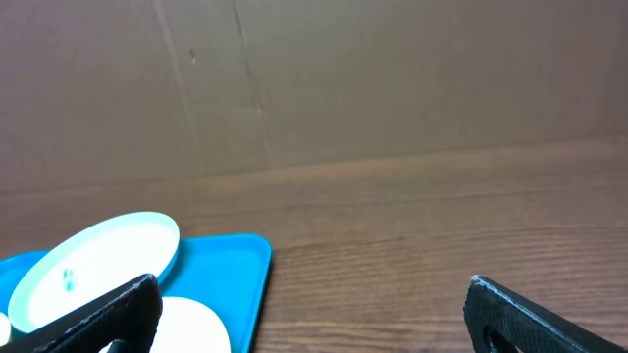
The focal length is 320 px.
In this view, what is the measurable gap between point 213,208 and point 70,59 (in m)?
0.417

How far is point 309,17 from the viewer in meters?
0.537

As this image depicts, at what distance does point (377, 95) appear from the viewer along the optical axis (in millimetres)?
580

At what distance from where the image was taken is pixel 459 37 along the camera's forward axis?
1.729ft

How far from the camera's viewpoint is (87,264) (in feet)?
1.372

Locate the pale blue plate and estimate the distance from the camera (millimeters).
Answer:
(93, 260), 423 millimeters

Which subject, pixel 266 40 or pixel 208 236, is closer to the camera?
pixel 208 236

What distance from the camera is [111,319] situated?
0.072 m

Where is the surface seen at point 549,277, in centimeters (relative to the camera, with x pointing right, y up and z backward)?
(23.6, -10.1, -31.1)

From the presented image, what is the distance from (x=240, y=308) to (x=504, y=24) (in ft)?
1.886

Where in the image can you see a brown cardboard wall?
(392, 77)

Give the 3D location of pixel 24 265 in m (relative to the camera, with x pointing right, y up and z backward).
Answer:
(-0.413, -0.130, -0.454)

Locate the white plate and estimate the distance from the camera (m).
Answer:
(191,328), 0.308 m

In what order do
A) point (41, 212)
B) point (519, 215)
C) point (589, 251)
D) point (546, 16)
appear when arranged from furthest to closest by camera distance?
point (41, 212)
point (546, 16)
point (519, 215)
point (589, 251)

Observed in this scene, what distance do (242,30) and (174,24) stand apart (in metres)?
0.126

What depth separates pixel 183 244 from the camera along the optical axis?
0.432 metres

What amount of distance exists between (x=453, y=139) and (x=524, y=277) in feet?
1.105

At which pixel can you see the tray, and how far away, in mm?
(240, 271), 381 mm

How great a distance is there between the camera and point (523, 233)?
1.224ft

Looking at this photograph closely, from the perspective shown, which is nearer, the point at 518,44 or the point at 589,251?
the point at 589,251

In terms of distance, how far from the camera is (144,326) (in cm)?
8.7
